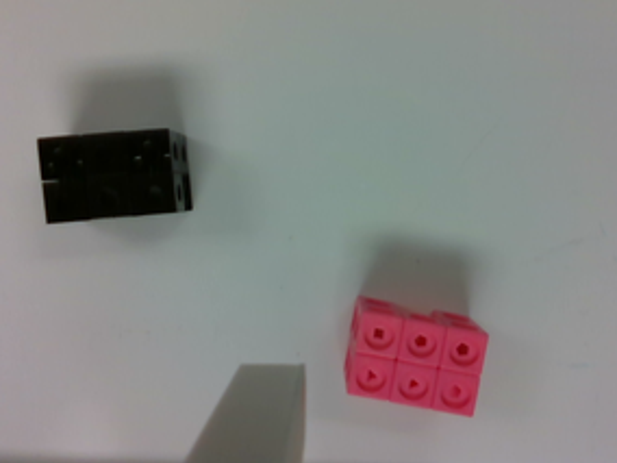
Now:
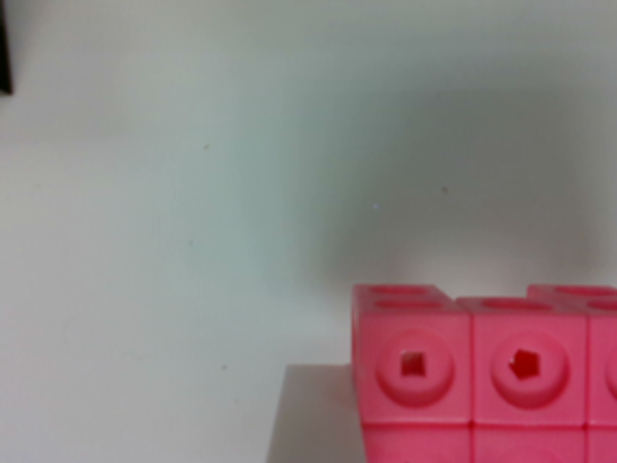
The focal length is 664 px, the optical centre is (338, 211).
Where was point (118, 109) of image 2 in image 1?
[245, 217]
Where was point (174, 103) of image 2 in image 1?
[274, 214]
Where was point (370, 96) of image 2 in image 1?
[376, 211]
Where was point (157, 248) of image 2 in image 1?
[263, 289]
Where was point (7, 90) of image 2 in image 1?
[190, 208]
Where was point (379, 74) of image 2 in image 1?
[381, 199]
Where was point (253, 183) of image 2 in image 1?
[313, 256]
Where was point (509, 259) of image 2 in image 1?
[449, 298]
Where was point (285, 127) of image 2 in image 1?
[331, 226]
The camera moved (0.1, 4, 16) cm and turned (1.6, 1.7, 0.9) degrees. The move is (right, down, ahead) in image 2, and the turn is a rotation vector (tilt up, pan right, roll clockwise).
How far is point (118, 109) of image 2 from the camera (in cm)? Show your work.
Match in image 1: (245, 217)
Lens distortion: small
With the camera's turn undone = (245, 217) rotated by (-1.6, -1.7, -0.9) degrees = (225, 237)
Disparity in y = 237 - 109 = 128 px
Pixels from centre = 237 - 211 = 26 px
Depth = (focal length * move down - pixels from centre * move ahead) / disparity = (664 * 4 - 26 * 16) / 128 = (2656 - 416) / 128 = 2240 / 128 = 17.5 cm
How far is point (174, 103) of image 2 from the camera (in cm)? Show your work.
Match in image 1: (274, 214)
Lens distortion: small
With the camera's turn undone = (274, 214) rotated by (-1.6, -1.7, -0.9) degrees = (254, 234)
Disparity in y = 234 - 103 = 131 px
Pixels from centre = 234 - 211 = 23 px
Depth = (focal length * move down - pixels from centre * move ahead) / disparity = (664 * 4 - 23 * 16) / 131 = (2656 - 368) / 131 = 2288 / 131 = 17.5 cm
